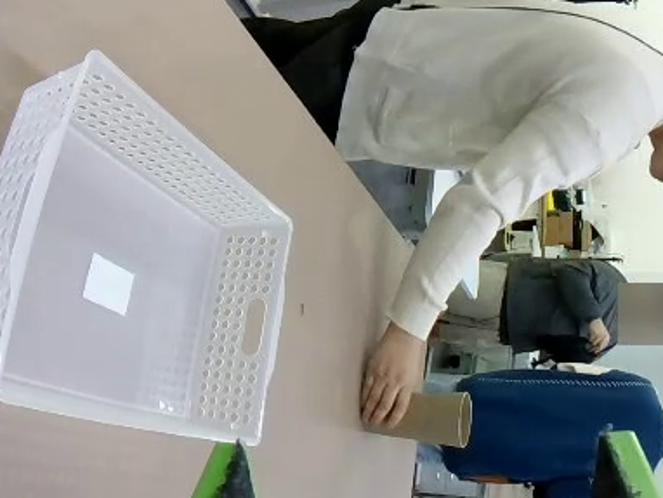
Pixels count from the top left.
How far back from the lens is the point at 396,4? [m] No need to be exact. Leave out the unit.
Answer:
1.05
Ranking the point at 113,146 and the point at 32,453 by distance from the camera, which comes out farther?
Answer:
point at 113,146
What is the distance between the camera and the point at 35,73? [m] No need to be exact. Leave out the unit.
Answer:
0.40
